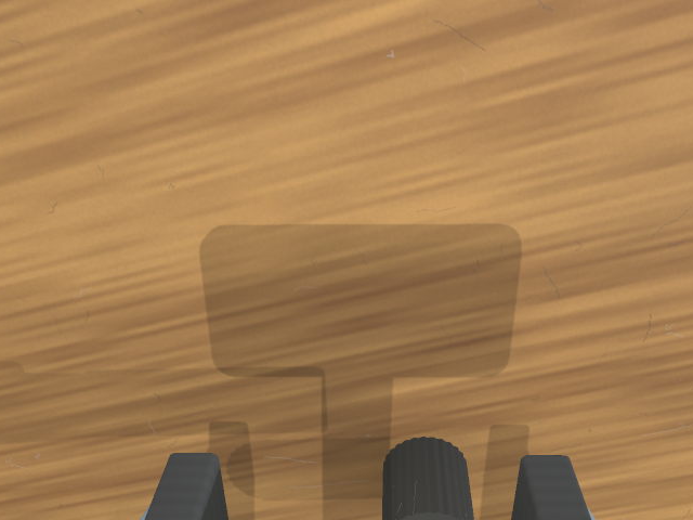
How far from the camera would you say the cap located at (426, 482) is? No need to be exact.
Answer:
14 centimetres
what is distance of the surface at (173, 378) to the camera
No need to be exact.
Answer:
15 centimetres
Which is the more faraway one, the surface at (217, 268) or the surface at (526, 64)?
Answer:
the surface at (217, 268)
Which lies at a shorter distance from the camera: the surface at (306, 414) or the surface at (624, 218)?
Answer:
the surface at (624, 218)
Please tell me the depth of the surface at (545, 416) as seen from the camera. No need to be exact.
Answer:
15 centimetres
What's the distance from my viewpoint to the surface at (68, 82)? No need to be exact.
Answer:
12 centimetres
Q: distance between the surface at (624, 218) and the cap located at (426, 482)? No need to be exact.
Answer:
7 centimetres
